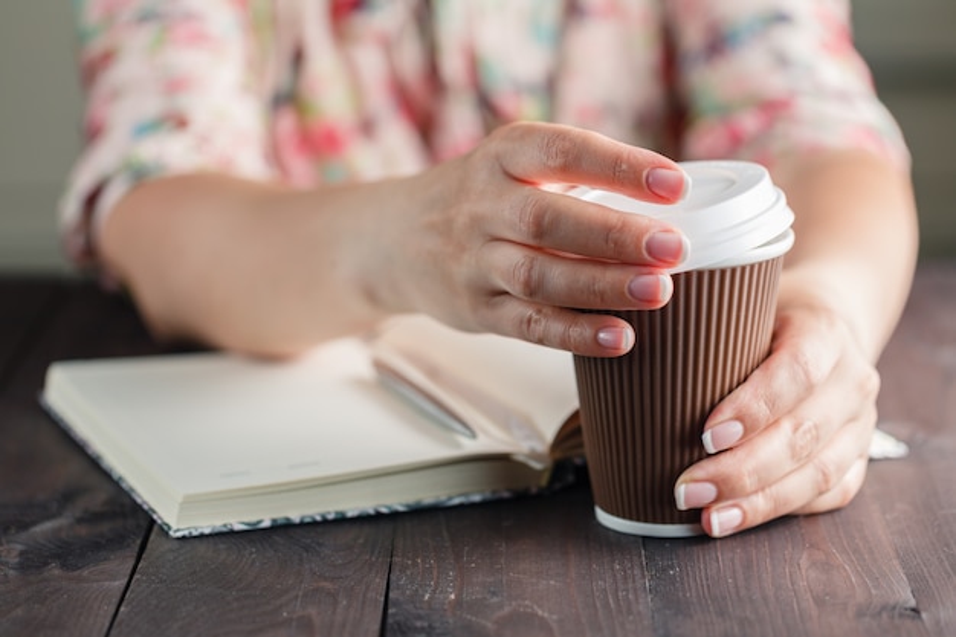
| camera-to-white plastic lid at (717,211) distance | 827mm. |
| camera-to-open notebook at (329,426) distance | 991mm. |
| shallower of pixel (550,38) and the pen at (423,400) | The pen at (423,400). |
